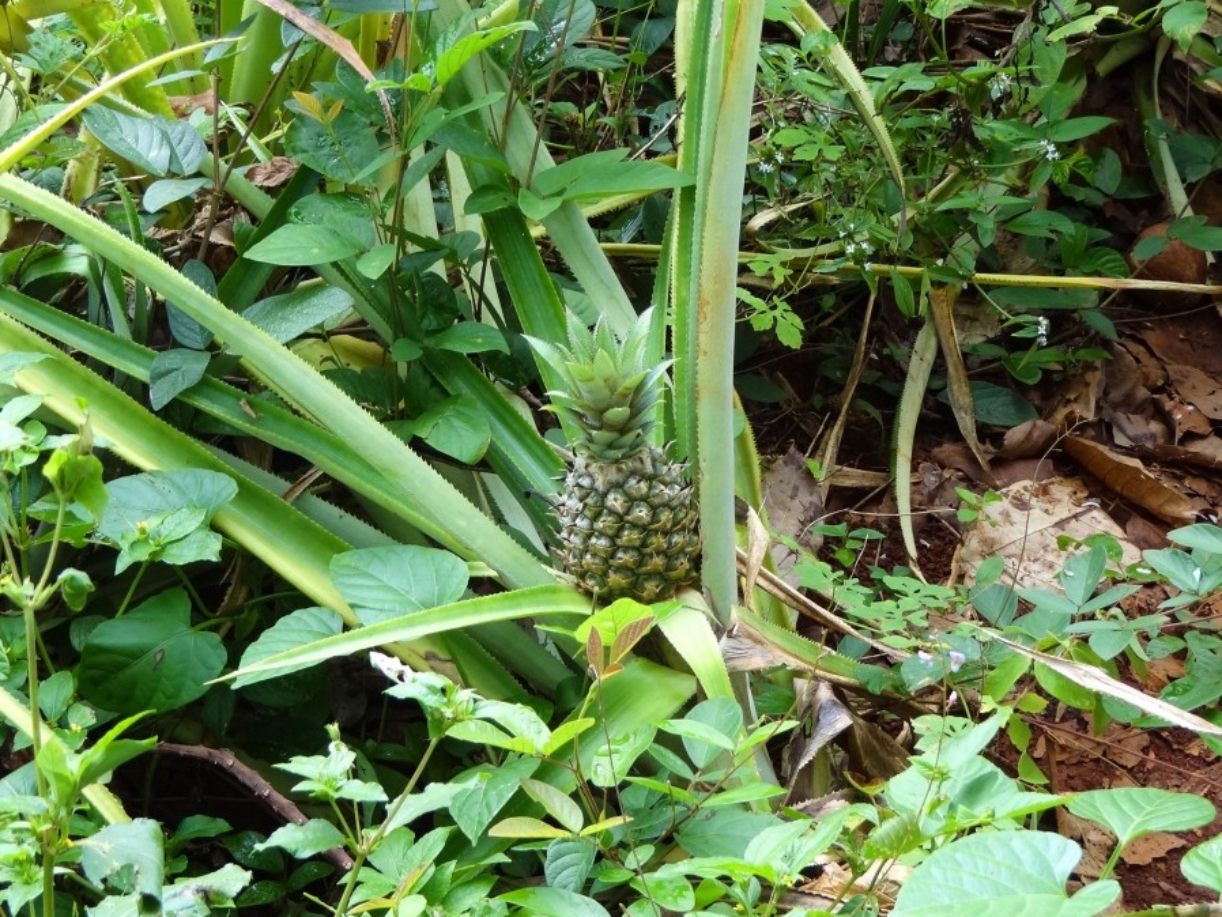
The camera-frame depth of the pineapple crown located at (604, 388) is 136 centimeters.
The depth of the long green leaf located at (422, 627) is 129 centimeters.
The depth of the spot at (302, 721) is 154 centimeters.
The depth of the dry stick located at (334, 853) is 132 centimeters.
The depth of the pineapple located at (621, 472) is 141 centimeters.
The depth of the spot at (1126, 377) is 206 centimeters.
